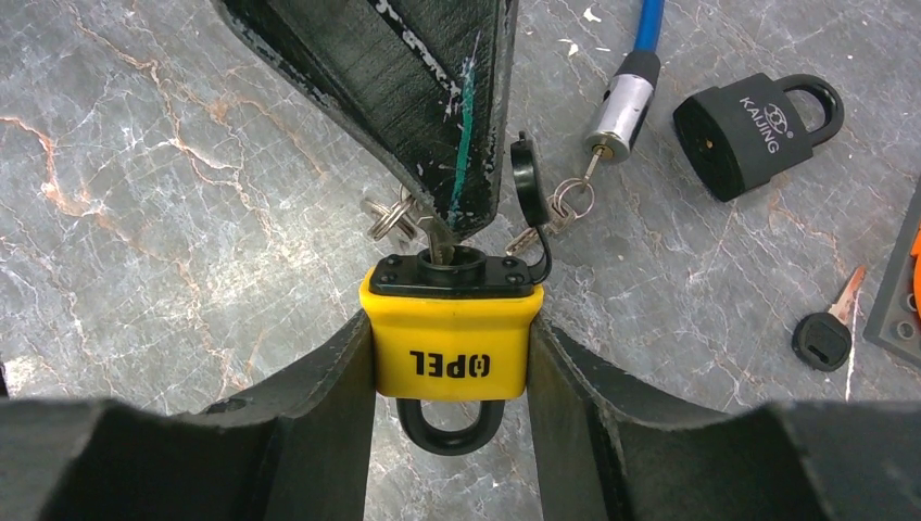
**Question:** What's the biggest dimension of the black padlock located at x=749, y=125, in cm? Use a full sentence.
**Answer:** End to end, the black padlock located at x=749, y=125 spans about 8.9 cm.

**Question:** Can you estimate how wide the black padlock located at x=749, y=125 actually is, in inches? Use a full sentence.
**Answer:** The black padlock located at x=749, y=125 measures 2.0 in across.

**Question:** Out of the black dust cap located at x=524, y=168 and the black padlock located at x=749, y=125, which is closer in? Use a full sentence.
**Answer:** Of the black dust cap located at x=524, y=168 and the black padlock located at x=749, y=125, the camera is closer to the black dust cap.

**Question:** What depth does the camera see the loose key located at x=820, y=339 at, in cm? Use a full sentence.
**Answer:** The loose key located at x=820, y=339 is at a depth of 23.6 cm.

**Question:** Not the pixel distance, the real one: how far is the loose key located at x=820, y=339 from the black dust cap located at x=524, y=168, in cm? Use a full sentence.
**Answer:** In the real scene, the loose key located at x=820, y=339 and the black dust cap located at x=524, y=168 are separated by 21.5 cm, point to point.

